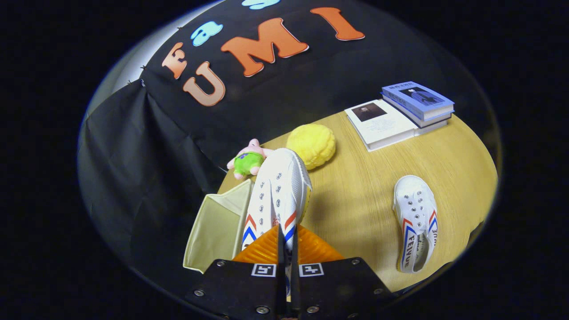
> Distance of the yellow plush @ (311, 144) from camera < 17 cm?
No
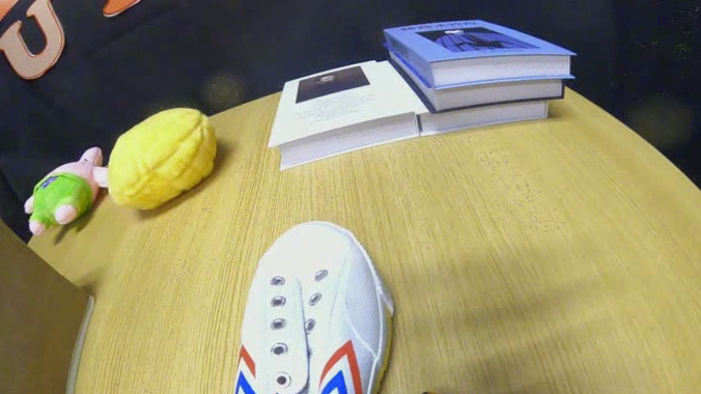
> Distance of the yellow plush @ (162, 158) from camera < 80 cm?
Yes
